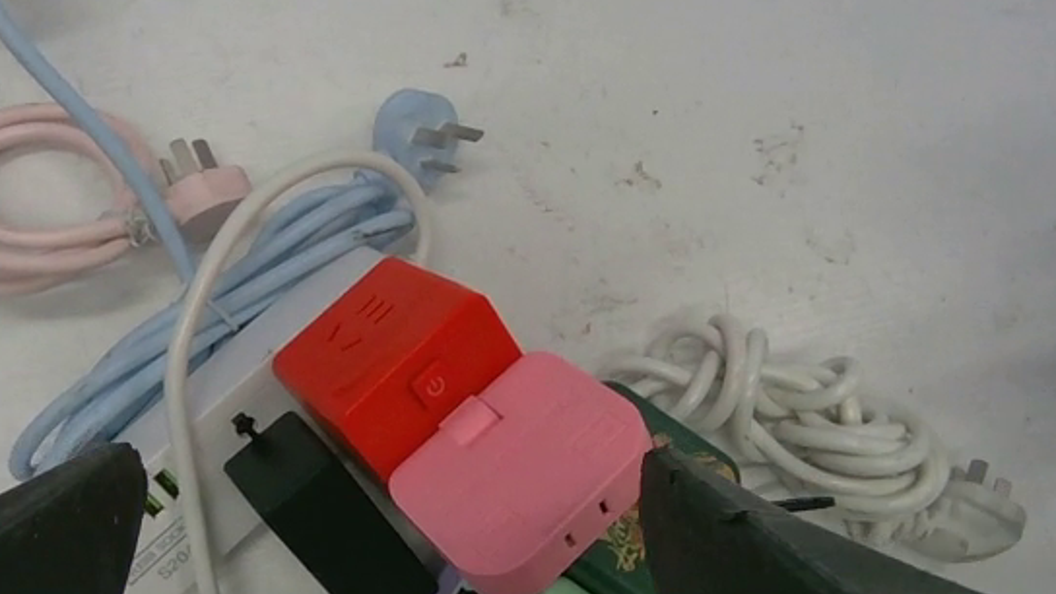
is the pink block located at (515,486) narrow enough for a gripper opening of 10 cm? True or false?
True.
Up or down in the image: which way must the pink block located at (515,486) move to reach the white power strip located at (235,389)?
up
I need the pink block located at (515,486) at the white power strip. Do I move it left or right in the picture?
left
